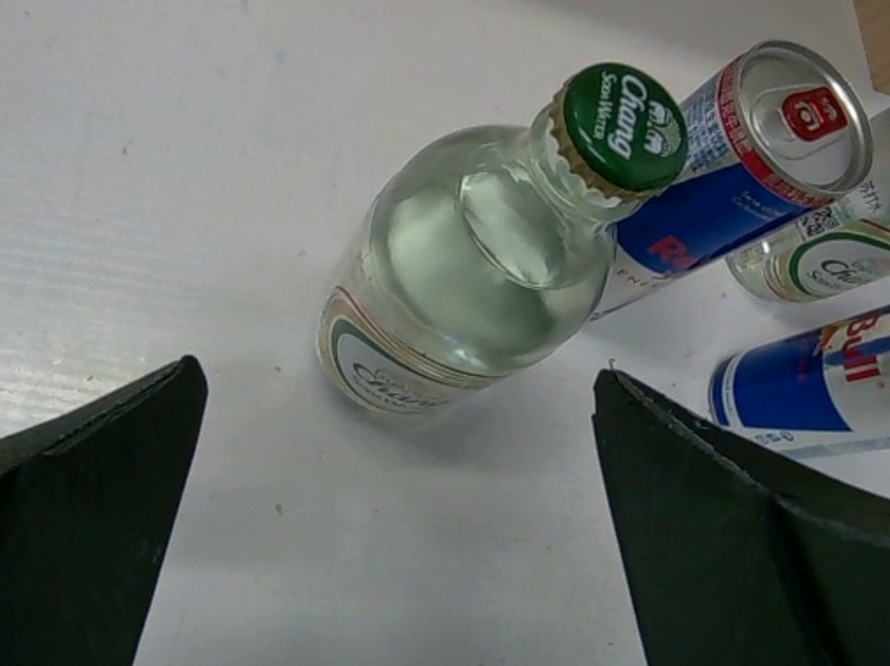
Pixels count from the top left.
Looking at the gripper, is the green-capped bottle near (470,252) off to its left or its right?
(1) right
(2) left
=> 1
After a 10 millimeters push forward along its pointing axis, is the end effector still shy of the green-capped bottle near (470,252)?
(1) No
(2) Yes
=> 2
